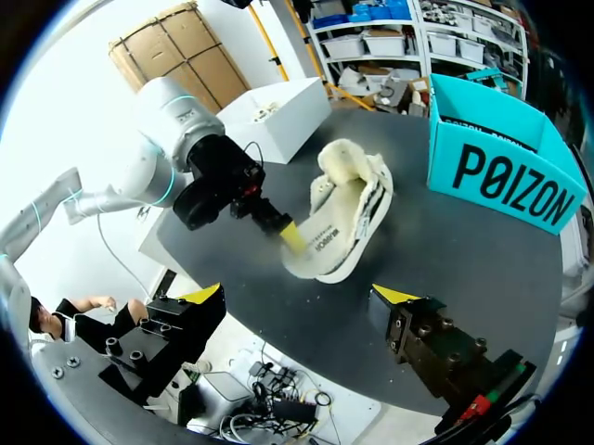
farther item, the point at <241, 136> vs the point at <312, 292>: The point at <241, 136>.
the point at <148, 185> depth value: 0.241 m.
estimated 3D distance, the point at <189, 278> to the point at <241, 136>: 1.410 m.
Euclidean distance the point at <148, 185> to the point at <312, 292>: 0.319 m.
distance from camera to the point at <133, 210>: 1.142 m.
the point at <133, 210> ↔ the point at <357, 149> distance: 1.634 m.
